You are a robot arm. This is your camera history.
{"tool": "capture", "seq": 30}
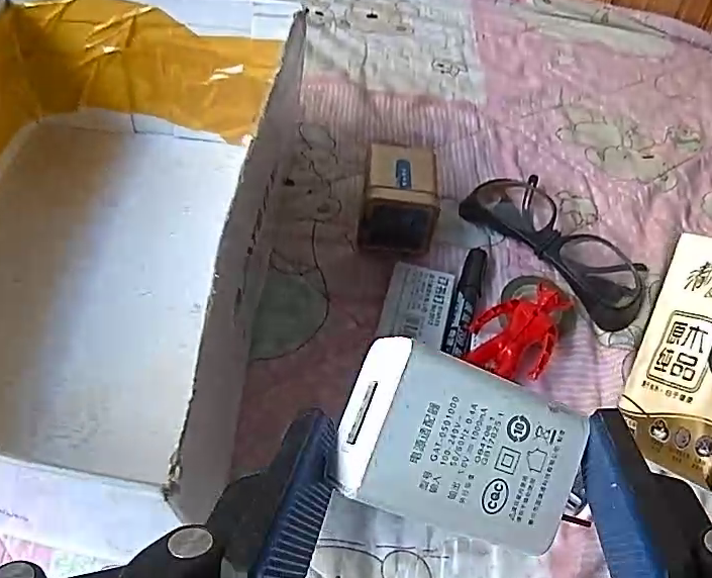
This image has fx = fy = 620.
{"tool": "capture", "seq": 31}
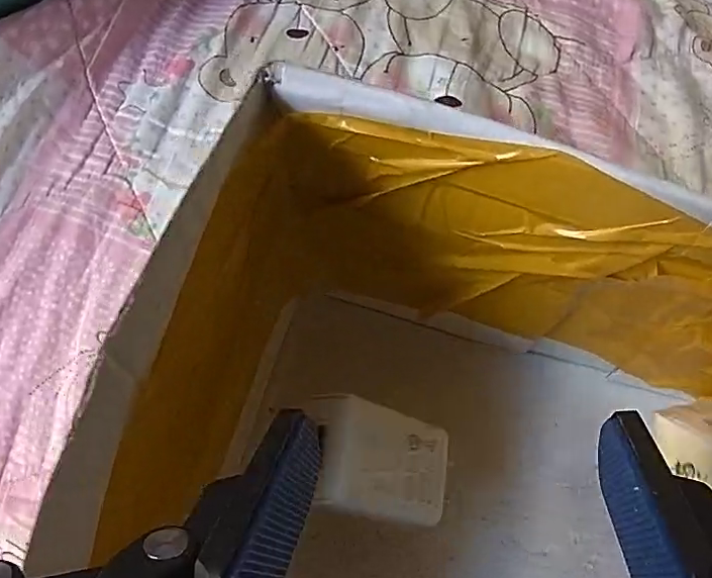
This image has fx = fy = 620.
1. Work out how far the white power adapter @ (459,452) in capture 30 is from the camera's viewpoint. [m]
0.104 m
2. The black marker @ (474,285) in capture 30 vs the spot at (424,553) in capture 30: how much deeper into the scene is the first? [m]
0.094 m
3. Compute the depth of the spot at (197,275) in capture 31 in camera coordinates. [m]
0.139 m
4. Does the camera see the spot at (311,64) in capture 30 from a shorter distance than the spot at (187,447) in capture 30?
nope
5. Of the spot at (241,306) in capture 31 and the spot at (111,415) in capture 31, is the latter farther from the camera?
nope
